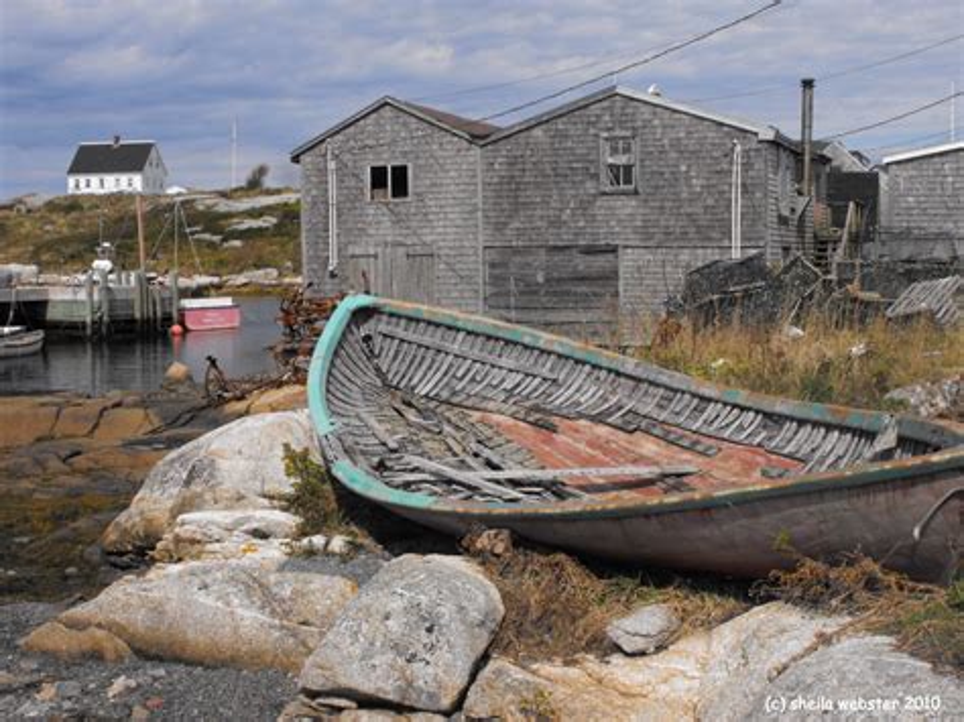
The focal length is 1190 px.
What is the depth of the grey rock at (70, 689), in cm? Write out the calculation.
Edge pixels: (56, 690), (82, 687)
Actual span ≈ 16.0 cm
Apparent span = √((82 - 56)² + (690 - 687)²) = 26 px
Depth = focal length × actual span / apparent span = 1190 × 16.0 / 26 = 732.3 cm
